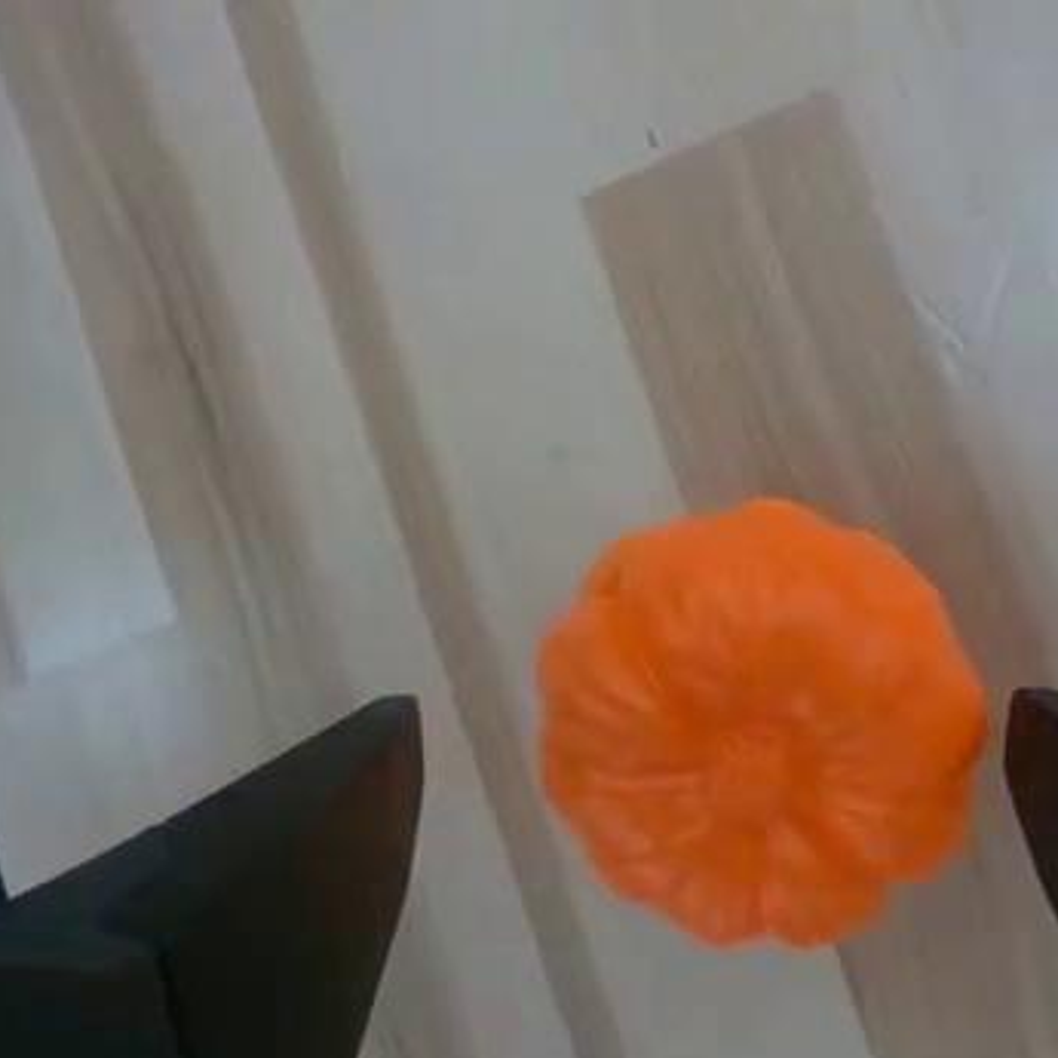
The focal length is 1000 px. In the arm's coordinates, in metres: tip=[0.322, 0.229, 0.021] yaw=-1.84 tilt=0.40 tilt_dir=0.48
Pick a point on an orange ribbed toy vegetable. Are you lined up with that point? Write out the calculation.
Orange ribbed toy vegetable: at (762, 725)
Where the gripper would land: (721, 728)
Error right in the image ≈ 0.005 m
Error up in the image ≈ 0.001 m
Image right, in the arm's axes = (cos(yaw), sin(yaw)) = (cos(-1.84), sin(-1.84)) = (-0.266, -0.964)
Image up, in the arm's axes = (-sin(yaw), cos(yaw)) = (0.964, -0.266)
Move = error right × image right + error up × image up = 0.005 × (-0.266, -0.964) + 0.001 × (0.964, -0.266) = (0.000, -0.005) m
Target = tip + move = (0.322, 0.229) + (0.000, -0.005) = (0.322, 0.224) m
Length of the move = √(0.000² + (-0.005)²) = 0.005 m
Lined up (within 0.02 m)? 0.005 < 0.02, so yes
